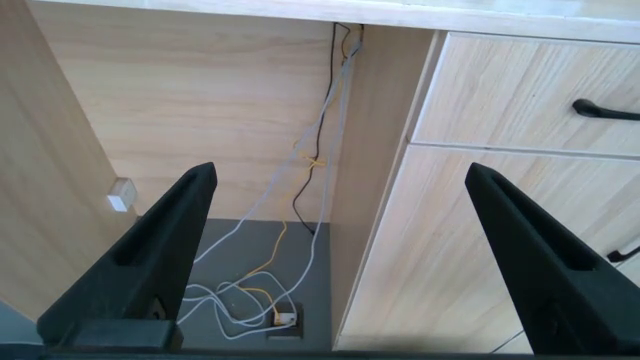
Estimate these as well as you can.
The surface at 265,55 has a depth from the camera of 85 centimeters.
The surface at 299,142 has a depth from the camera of 104 centimeters.
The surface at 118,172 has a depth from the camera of 115 centimeters.
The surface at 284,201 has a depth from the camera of 124 centimeters.
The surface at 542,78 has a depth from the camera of 32 centimeters.
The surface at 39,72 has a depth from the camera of 82 centimeters.
